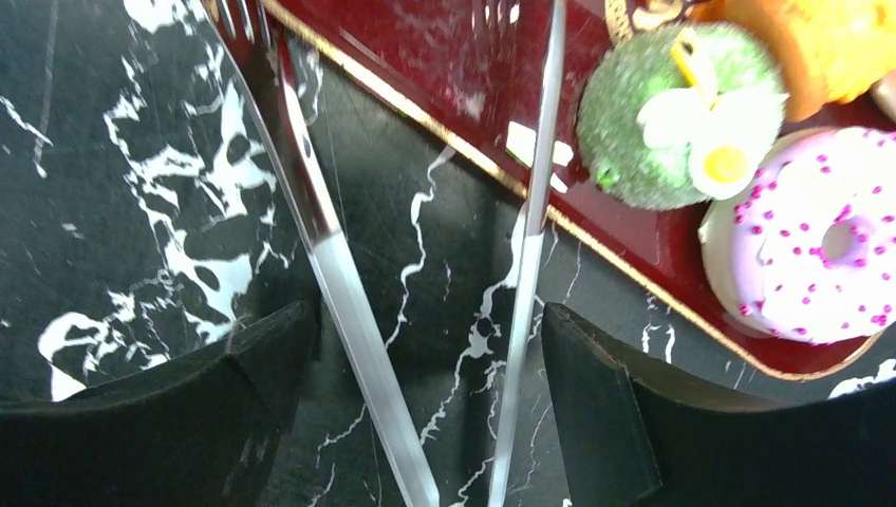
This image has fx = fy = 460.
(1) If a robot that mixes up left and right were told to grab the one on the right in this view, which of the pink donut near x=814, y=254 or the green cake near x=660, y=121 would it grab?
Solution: the green cake
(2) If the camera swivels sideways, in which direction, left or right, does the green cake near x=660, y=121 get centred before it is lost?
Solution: right
